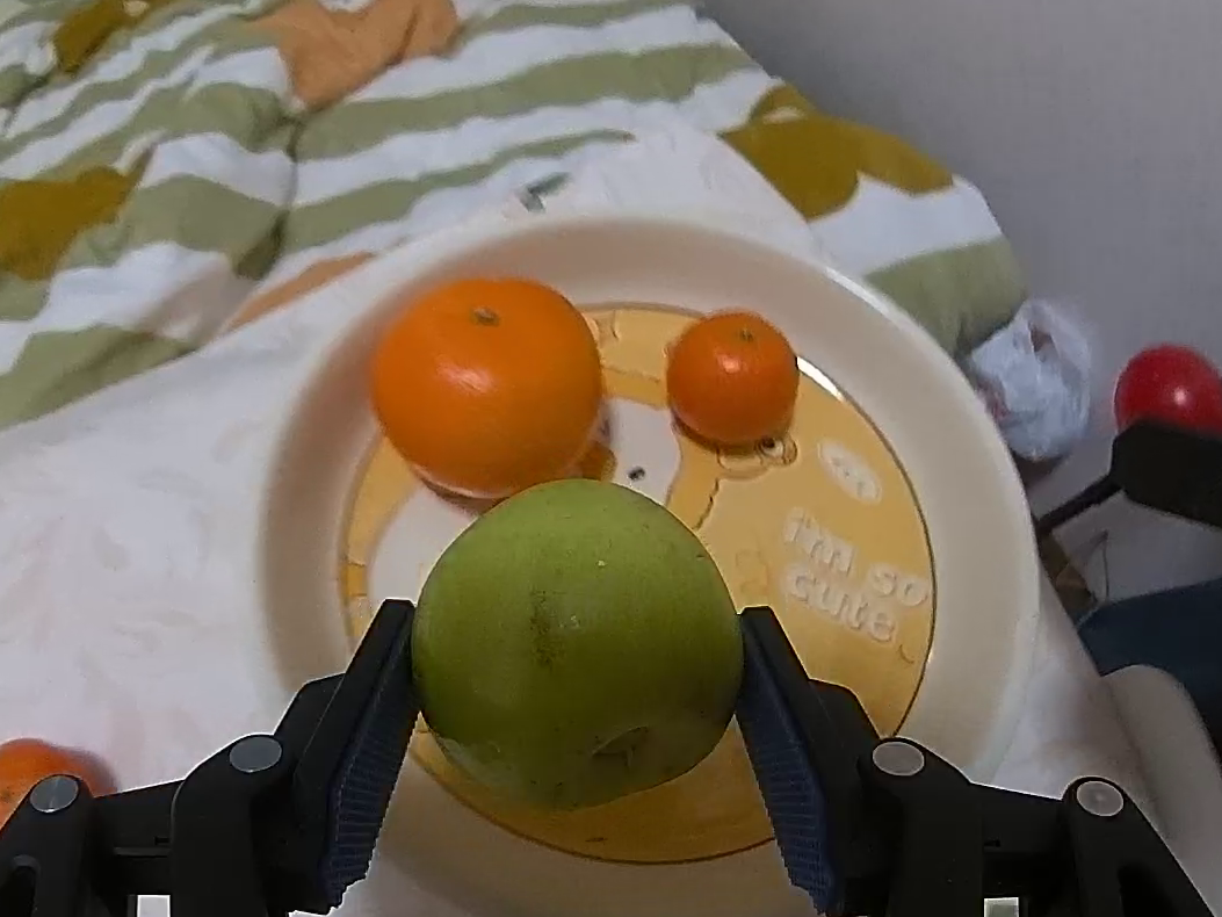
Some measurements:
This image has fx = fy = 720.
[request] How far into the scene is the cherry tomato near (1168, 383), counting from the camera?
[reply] 4.4 inches
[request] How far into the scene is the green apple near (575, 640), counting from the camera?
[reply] 3.5 inches
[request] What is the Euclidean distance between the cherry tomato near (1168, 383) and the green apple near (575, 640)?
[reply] 5.1 inches
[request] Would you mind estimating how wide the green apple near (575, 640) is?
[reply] 1.9 inches
